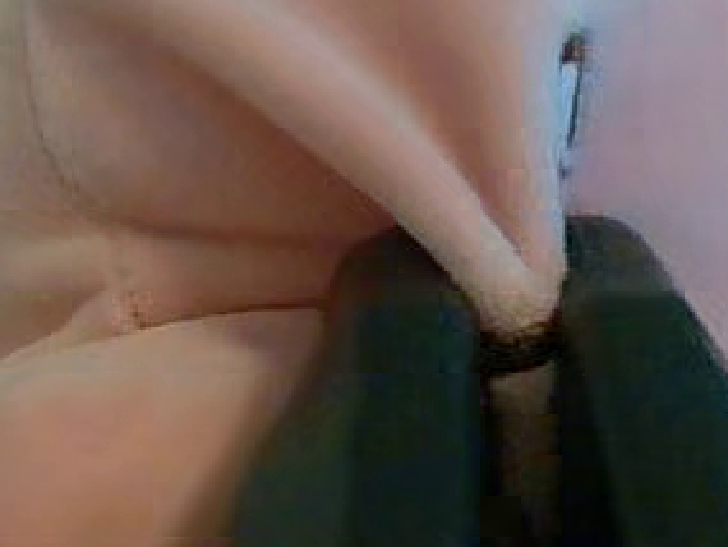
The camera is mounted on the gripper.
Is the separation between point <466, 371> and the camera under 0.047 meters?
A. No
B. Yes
A.
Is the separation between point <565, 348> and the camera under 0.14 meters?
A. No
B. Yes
B.
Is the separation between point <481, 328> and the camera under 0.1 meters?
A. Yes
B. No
A.
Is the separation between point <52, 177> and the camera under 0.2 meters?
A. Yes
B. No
A.
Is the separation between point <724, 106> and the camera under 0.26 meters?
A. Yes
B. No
A.
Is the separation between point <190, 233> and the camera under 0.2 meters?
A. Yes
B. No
A.
